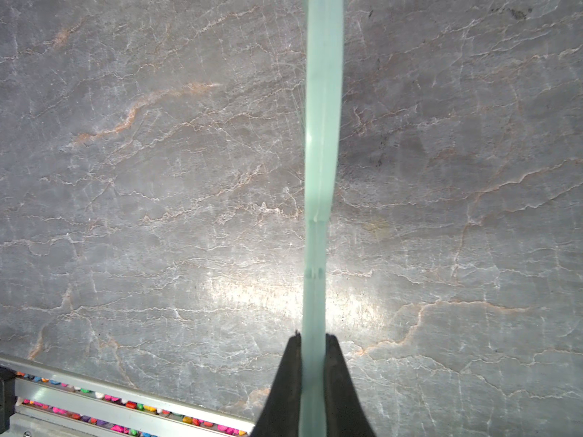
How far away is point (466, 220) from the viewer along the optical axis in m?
0.188

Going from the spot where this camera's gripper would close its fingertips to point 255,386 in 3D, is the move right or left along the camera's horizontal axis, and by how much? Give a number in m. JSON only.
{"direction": "left", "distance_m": 0.040}

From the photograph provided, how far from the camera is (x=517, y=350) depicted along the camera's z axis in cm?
18.6

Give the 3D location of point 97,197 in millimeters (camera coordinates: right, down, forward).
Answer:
(-204, -22, 276)

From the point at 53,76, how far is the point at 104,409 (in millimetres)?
346

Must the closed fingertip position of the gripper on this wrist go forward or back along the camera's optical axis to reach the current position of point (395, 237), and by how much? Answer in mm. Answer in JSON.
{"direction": "forward", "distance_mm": 107}

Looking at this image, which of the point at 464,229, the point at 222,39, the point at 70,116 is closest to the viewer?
the point at 464,229

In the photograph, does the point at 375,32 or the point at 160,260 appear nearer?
the point at 375,32

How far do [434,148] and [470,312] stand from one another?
0.425ft

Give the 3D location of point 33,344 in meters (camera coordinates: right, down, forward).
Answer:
(-0.298, 0.137, 0.316)

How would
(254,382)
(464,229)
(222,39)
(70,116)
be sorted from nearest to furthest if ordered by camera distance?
(464,229), (222,39), (254,382), (70,116)

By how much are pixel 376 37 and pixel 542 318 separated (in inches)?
9.82

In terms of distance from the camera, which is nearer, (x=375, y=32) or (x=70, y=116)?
(x=375, y=32)

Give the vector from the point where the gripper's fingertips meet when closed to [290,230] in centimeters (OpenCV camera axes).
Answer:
(-0.7, -3.8, 13.0)

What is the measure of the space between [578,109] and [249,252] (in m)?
0.283

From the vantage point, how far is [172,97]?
245 millimetres

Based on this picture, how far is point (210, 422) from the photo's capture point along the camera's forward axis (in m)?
0.266

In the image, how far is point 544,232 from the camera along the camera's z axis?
0.573 feet

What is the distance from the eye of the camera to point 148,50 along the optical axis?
247mm

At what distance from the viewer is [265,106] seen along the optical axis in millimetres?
222

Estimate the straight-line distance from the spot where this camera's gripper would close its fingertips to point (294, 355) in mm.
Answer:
16

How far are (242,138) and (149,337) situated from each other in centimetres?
21.7

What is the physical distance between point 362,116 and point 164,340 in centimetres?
28.4

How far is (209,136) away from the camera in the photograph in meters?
0.238

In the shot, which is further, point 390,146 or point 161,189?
point 161,189

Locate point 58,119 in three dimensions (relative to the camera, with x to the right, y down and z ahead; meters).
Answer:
(-0.248, -0.099, 0.281)

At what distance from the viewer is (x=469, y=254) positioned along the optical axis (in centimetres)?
18.9
